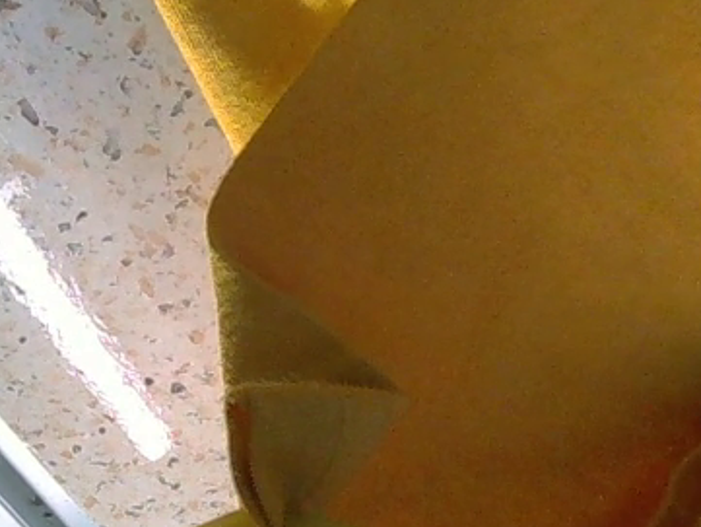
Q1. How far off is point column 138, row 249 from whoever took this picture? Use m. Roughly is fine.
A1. Approximately 0.14 metres.

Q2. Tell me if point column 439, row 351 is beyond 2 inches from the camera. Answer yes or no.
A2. Yes.

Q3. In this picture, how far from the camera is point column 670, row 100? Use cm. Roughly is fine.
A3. Around 14 centimetres.

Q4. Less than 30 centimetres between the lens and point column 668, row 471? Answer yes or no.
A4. Yes.

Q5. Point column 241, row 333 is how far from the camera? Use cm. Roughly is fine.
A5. Roughly 11 centimetres from the viewpoint.

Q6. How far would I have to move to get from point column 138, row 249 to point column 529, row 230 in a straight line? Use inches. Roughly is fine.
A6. Estimated: 3 inches.

